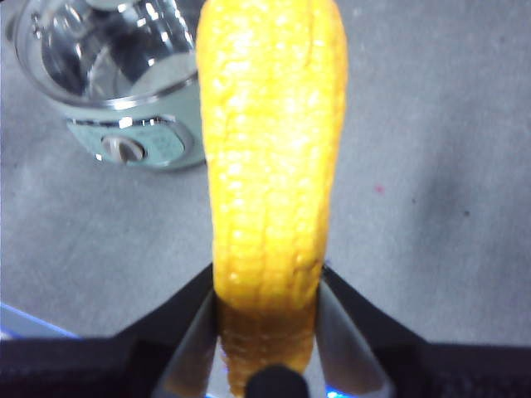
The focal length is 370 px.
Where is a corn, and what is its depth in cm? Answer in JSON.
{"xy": [271, 55], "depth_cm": 8.5}
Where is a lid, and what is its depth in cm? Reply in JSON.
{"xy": [113, 54], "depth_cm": 46.3}
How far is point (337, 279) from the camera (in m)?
0.12
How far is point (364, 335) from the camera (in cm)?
8.5
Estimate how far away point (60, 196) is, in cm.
45.4
